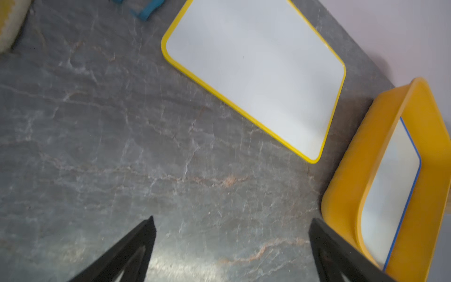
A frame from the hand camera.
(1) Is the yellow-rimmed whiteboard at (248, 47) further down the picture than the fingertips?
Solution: no
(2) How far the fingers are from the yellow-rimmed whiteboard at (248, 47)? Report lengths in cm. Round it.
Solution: 23cm
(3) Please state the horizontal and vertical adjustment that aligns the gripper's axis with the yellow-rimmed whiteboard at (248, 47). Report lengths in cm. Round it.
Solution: right by 3cm, up by 10cm
